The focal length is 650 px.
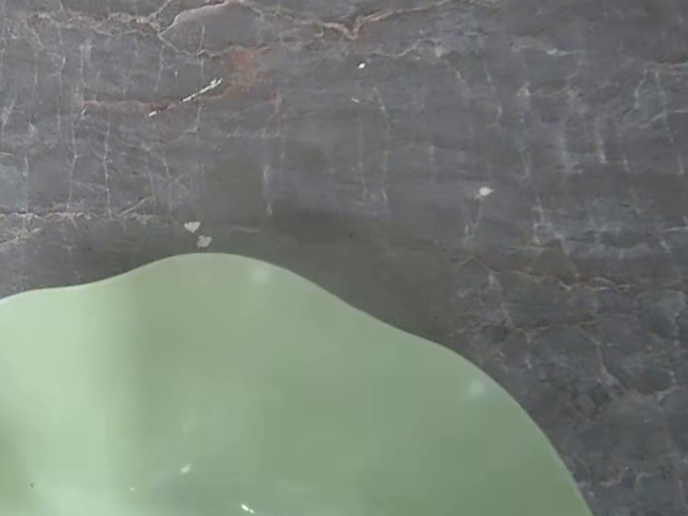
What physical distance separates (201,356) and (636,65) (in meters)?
0.21

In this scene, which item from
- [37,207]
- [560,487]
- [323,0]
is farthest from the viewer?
[323,0]

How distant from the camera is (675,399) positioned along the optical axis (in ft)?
0.90

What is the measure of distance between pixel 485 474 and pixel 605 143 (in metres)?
0.16

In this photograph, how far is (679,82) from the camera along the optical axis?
0.32m

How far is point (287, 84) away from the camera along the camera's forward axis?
28.0 centimetres

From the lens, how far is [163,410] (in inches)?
7.65

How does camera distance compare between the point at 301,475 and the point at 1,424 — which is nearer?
the point at 1,424

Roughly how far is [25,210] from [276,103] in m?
0.11

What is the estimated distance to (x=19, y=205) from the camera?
0.23 metres

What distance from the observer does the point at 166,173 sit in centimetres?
25.5

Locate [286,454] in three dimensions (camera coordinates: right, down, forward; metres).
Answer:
(-0.018, 0.057, 0.207)

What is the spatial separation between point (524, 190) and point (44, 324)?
0.19 metres

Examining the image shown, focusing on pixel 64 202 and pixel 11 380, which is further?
pixel 64 202

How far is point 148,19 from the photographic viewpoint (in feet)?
0.90

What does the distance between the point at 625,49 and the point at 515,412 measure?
0.18 meters

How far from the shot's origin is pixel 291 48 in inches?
11.25

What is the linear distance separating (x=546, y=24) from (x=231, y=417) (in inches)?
7.96

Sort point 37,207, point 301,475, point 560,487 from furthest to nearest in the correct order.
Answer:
point 37,207
point 301,475
point 560,487

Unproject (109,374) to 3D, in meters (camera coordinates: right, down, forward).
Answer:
(-0.066, 0.031, 0.179)

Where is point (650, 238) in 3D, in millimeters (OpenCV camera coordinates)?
(100, -4, 294)

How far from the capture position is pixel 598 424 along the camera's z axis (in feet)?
0.87
